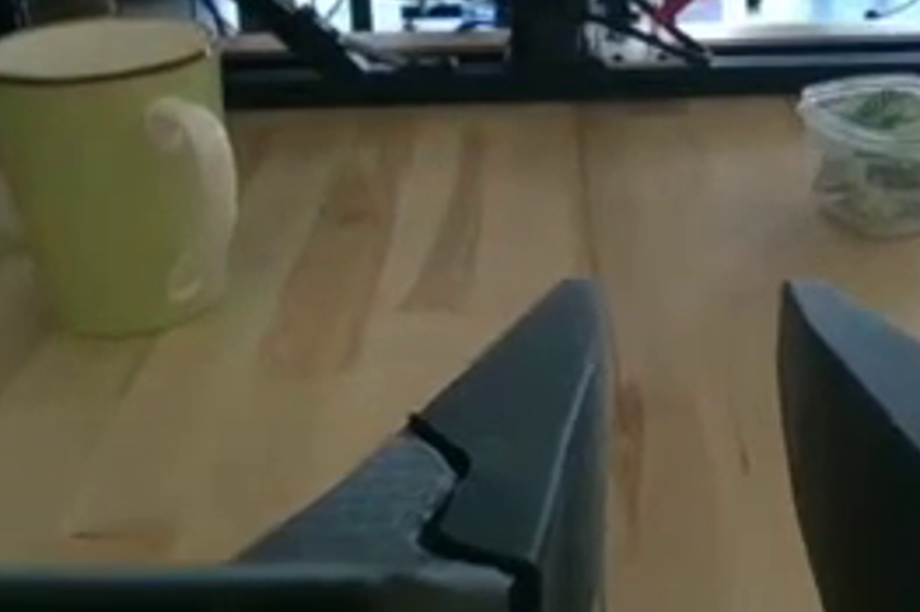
Query: Okay, and how long is the yellowish cup in mm? Roughly is fine.
Result: Approximately 135 millimeters.
Query: Of the round container and the yellowish cup, which one is farther from the camera?
Result: The round container lies farther out.
Query: How wide is the yellowish cup from the gripper's point of view in mm? Roughly is fine.
Result: Around 86 millimeters across.
